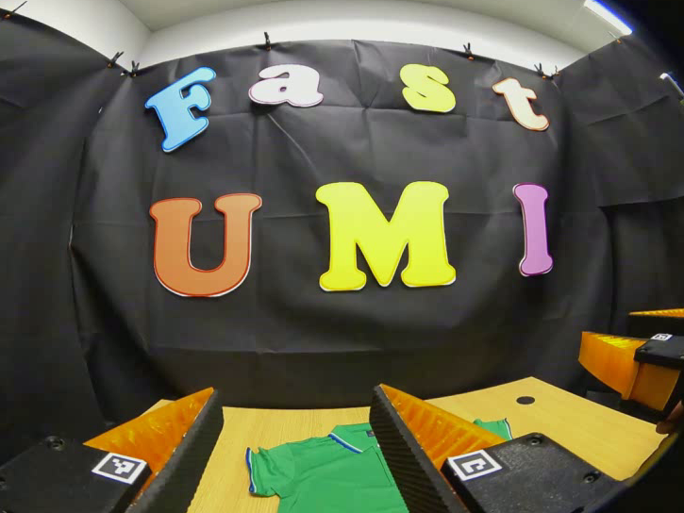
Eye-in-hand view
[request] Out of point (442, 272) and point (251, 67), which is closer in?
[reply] point (442, 272)
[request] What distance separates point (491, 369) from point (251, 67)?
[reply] 50.9 inches
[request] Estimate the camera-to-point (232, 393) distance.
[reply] 24.9 inches
